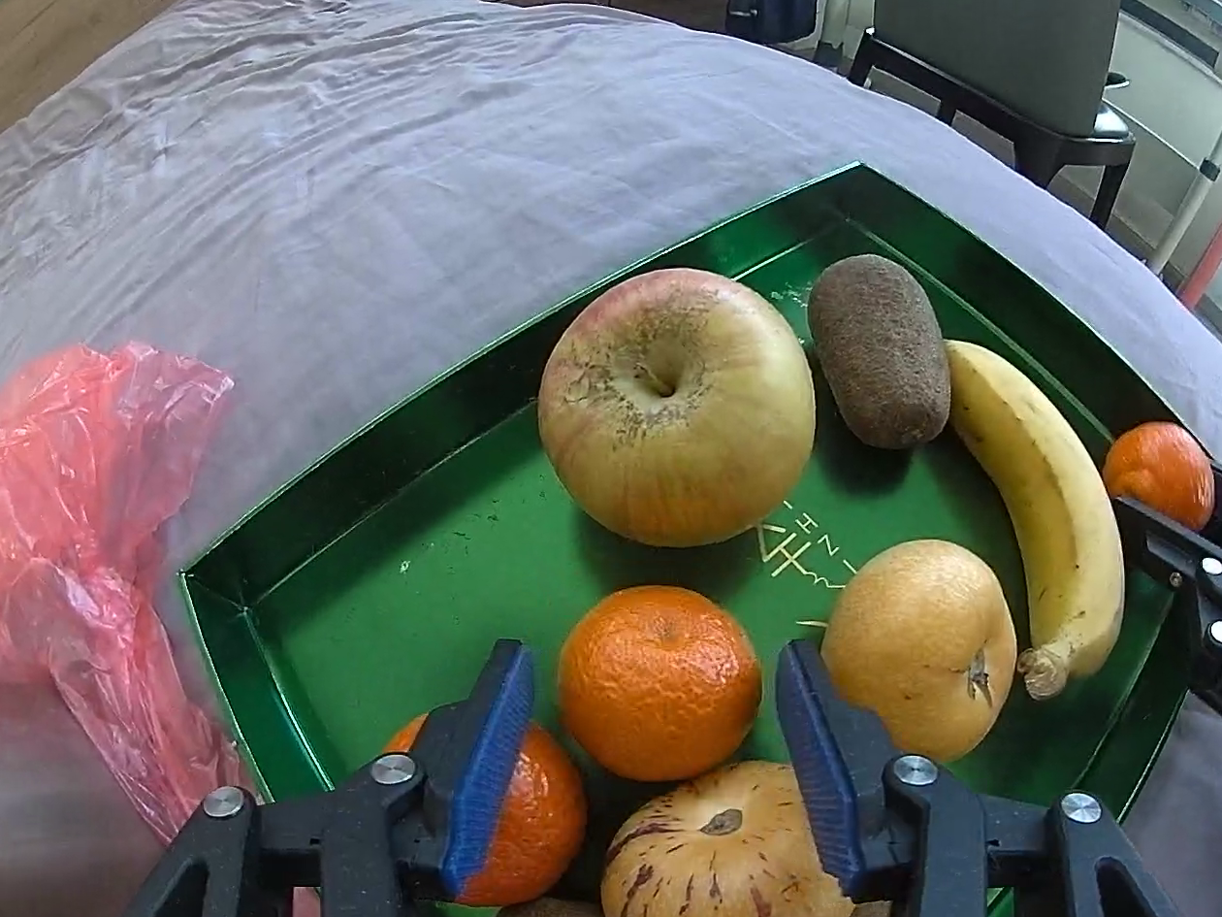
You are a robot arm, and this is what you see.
[INFO] breadth of the apple: 6.6 centimeters.
[INFO] line length the yellowish round fruit seen at (923, 648) to the brown oblong fruit seen at (880, 362): 8.8 centimeters.
[INFO] 3D distance between the striped fruit seen at (724, 876) and the mandarin seen at (659, 682): 4.0 centimeters.
[INFO] camera-to-yellowish round fruit seen at (923, 648) distance: 11.2 centimeters.
[INFO] depth to the purple bedspread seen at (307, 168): 27.8 centimeters.
